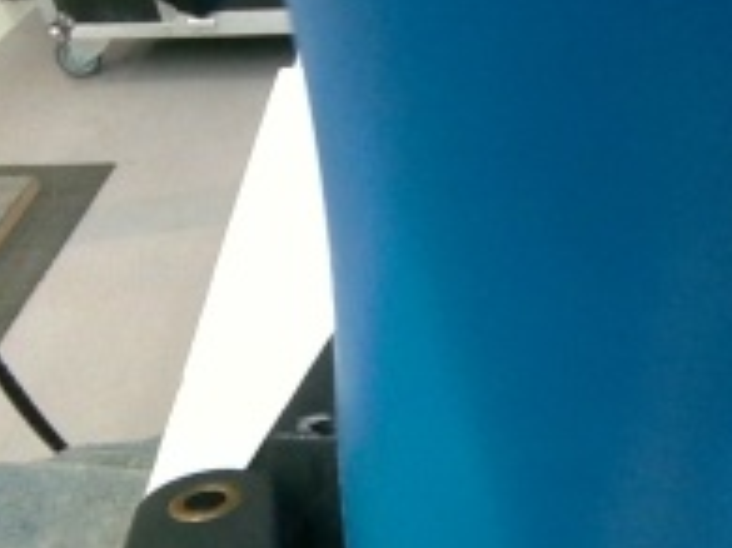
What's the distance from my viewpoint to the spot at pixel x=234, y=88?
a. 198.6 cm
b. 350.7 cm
a. 198.6 cm
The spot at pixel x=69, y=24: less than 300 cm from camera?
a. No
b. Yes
b. Yes
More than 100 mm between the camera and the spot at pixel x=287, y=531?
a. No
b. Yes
a. No
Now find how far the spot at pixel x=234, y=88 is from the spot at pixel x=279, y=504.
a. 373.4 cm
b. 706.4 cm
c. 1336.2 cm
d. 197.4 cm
d. 197.4 cm
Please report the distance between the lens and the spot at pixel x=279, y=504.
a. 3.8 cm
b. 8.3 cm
b. 8.3 cm
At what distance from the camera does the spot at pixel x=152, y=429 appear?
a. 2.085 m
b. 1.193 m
b. 1.193 m
